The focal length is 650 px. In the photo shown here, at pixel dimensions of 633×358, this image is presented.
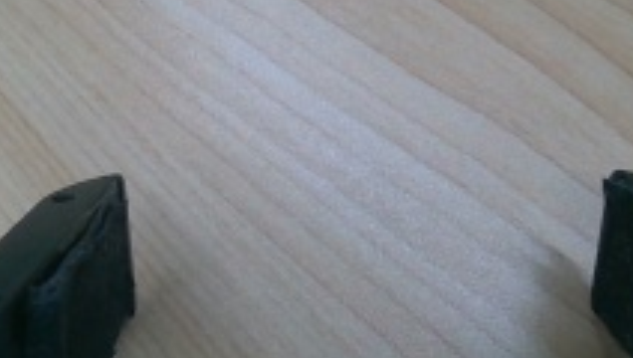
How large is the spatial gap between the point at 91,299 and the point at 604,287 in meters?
0.07

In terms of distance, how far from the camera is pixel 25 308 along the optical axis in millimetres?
60

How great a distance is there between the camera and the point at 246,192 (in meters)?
0.11

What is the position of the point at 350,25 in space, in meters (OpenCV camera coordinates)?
(0.007, -0.031, 0.131)

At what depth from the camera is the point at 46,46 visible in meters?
0.13

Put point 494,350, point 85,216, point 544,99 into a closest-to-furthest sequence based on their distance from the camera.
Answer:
point 85,216 → point 494,350 → point 544,99

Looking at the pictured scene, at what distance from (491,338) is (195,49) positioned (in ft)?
0.25

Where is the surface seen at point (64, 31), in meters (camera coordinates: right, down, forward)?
(-0.051, -0.030, 0.130)

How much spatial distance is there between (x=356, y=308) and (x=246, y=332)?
0.02 metres

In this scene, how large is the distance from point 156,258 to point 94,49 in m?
0.05

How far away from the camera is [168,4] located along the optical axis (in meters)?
0.13

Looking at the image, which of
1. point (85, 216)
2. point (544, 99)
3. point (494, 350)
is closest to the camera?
point (85, 216)

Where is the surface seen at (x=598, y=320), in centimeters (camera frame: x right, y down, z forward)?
(4.4, 2.2, 10.3)

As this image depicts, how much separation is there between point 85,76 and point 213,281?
0.05m

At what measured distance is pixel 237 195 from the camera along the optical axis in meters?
0.11

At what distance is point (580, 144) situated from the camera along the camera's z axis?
0.389 feet

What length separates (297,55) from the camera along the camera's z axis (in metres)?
0.13

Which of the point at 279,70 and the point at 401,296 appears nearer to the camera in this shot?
the point at 401,296

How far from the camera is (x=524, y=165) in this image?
0.12 metres

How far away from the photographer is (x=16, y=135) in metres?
0.12

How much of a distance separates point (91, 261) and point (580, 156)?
8.7 centimetres

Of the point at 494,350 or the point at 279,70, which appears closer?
the point at 494,350
